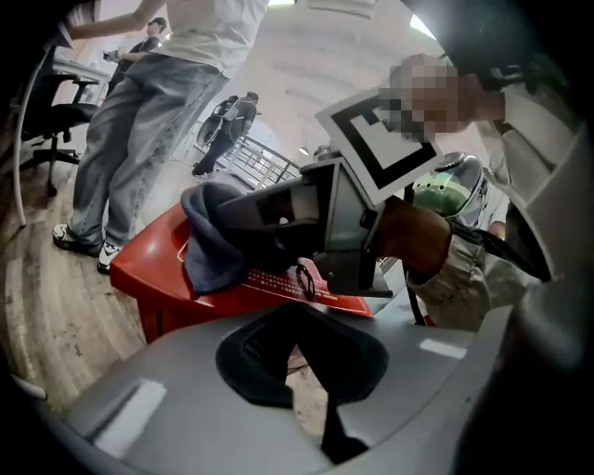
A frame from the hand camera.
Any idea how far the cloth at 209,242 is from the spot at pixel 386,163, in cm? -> 16.6 centimetres
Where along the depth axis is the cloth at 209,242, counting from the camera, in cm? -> 12.7 centimetres
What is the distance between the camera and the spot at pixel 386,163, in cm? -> 8.1 centimetres
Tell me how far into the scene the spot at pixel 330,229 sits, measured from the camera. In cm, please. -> 10.3 centimetres
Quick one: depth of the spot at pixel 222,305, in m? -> 0.095 metres
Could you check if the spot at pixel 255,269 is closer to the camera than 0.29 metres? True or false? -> True
